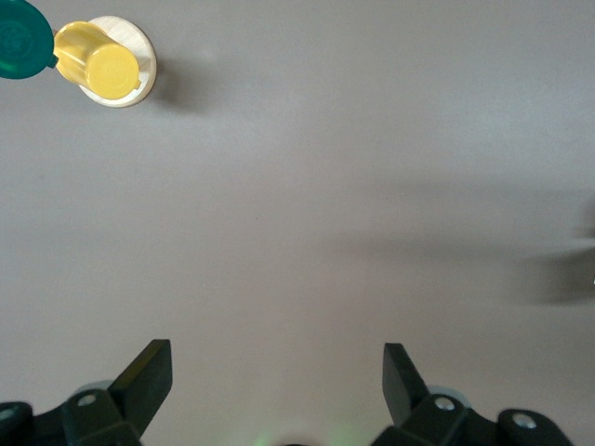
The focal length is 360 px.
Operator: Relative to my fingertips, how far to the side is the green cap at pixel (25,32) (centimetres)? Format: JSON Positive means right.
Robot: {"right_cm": -20.8}
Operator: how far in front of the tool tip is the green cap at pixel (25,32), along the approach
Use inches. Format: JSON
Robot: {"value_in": 5.4}
